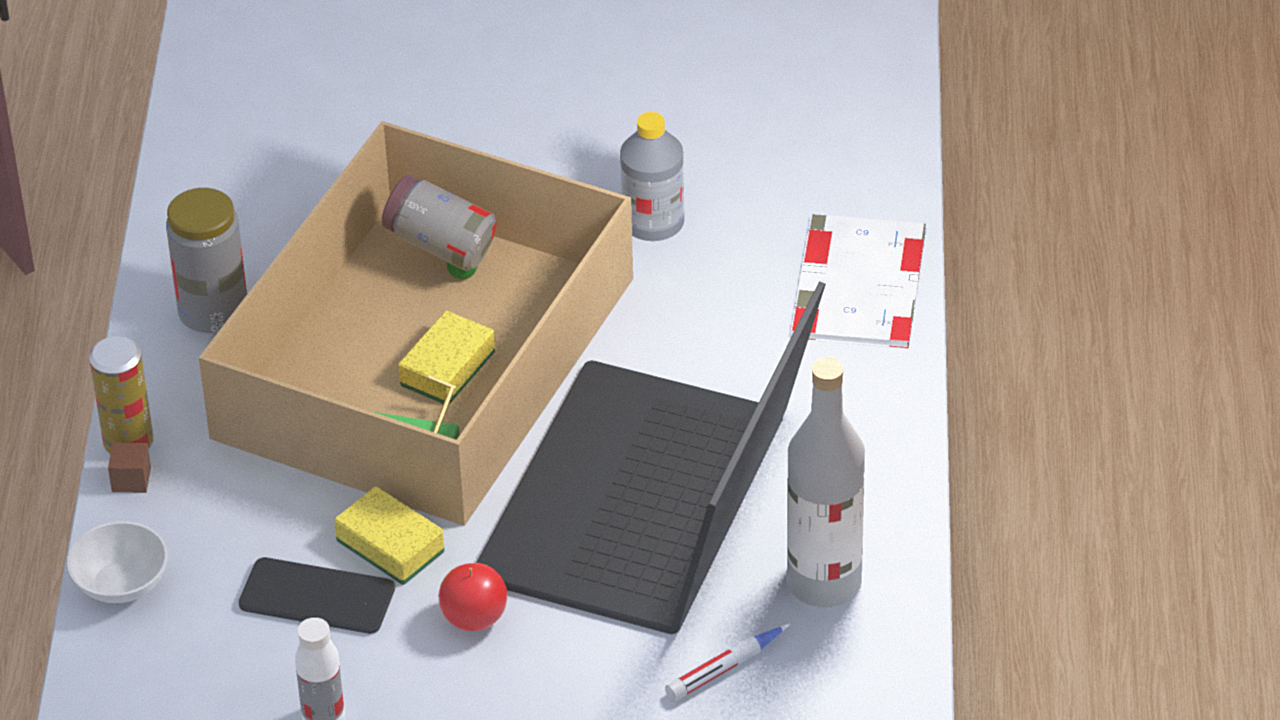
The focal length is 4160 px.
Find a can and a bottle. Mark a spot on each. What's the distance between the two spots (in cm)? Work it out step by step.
Can: pixel (121, 392), depth ≈ 425.4 cm
Bottle: pixel (653, 179), depth ≈ 448.0 cm
Difference in the image plane ≈ 59.1 cm
Depth difference = 448.0 − 425.4 = 22.6 cm
Distance = √(difference in the image plane² + depth difference²) = √(59.1² + 22.6²) = 63.3 cm
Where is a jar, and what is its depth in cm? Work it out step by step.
Location: (439, 222)
Edges: (389, 197), (488, 247)
Span in the image = √((488 − 389)² + (247 − 197)²) = 111 px
Physical span ≈ 11.9 cm
Distance from the camera = focal length × physical span / span in the image = 4160 × 11.9 / 111 = 446.0 cm
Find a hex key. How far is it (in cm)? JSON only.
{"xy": [446, 400], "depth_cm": 431.9}
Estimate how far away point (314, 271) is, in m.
4.455
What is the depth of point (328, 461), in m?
4.279
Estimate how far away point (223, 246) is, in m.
4.370
